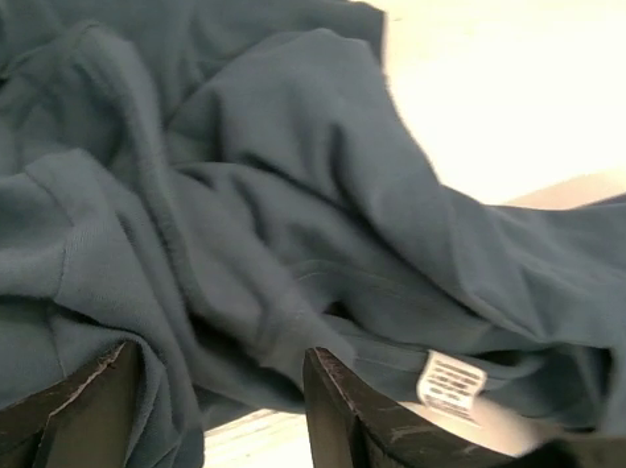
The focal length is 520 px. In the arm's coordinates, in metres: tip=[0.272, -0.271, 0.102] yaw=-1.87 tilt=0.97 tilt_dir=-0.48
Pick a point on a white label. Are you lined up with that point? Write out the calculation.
White label: at (451, 384)
Spot straight below the gripper: (200, 354)
Error right in the image ≈ 0.112 m
Error up in the image ≈ -0.014 m
Image right, in the arm's axes = (cos(yaw), sin(yaw)) = (cos(-1.87), sin(-1.87)) = (-0.295, -0.956)
Image up, in the arm's axes = (-sin(yaw), cos(yaw)) = (0.956, -0.295)
Move = error right · image right + error up · image up = 0.112 · (-0.295, -0.956) + (-0.014) · (0.956, -0.295) = (-0.046, -0.103) m
New position = tip + move = (0.272, -0.271) + (-0.046, -0.103) = (0.226, -0.374) m
Length of the move = √((-0.046)² + (-0.103)²) = 0.113 m
Lined up (within 0.02 m)? 0.113 ≥ 0.02, so no
